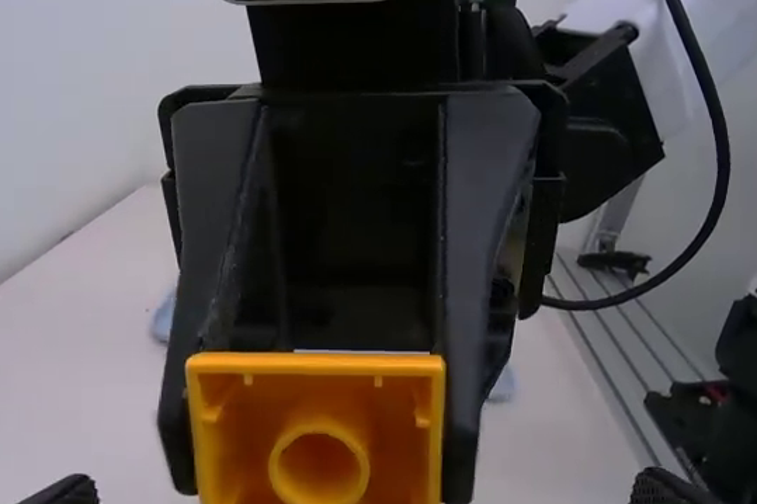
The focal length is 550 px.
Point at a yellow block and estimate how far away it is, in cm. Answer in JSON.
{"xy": [322, 364], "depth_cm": 6.4}
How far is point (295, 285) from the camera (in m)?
0.142
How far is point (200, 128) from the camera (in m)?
0.110
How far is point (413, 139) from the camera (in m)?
0.124
